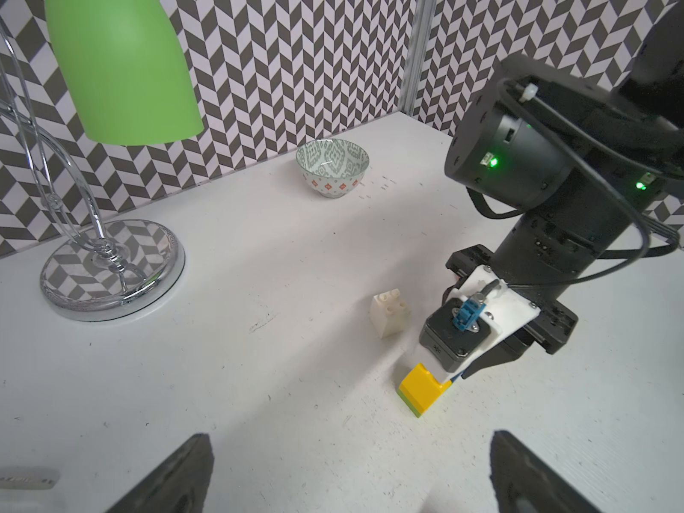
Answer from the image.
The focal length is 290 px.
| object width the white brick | 4 centimeters. |
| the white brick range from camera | 30 centimeters. |
